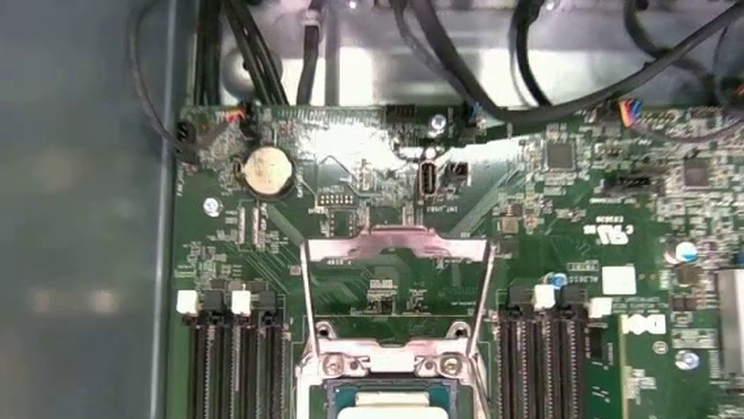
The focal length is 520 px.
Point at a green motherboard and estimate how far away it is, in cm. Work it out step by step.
Pixel: (521, 281)
Edges: (169, 323), (720, 337)
Size in pixels = √((720 − 169)² + (337 − 323)²) = 551 px
Real size ≈ 22.5 cm
Distance = focal length × real size / size in pixels = 520 × 22.5 / 551 = 21.2 cm
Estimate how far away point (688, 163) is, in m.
0.219
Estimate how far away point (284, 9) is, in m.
0.246
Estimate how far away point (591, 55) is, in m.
0.239
